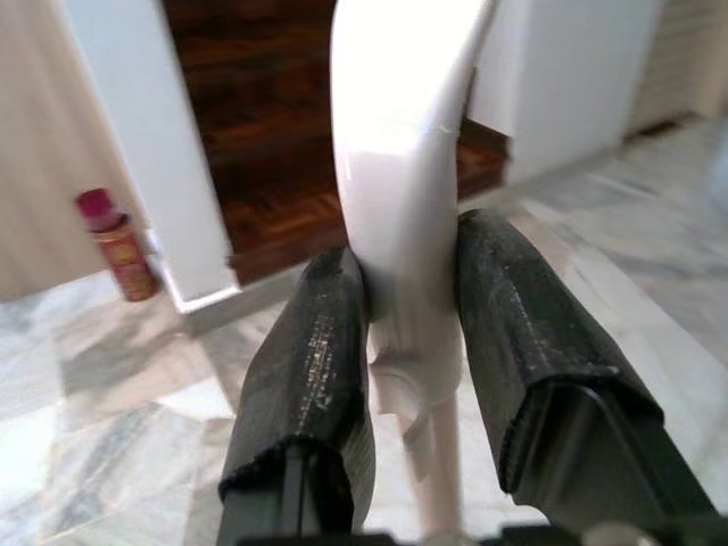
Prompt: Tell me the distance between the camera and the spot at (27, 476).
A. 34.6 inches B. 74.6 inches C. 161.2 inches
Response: A

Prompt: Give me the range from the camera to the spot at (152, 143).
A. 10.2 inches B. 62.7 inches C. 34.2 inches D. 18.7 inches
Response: C

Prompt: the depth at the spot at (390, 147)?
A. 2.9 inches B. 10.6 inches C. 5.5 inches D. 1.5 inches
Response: A

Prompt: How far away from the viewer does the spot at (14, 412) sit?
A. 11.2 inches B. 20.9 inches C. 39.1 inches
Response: C

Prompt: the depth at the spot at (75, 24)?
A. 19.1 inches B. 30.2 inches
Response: B

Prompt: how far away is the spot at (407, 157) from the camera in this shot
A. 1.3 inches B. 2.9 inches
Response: B

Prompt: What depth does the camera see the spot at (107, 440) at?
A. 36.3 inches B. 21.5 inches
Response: A

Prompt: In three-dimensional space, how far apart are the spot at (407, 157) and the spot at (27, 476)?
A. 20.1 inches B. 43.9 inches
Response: B

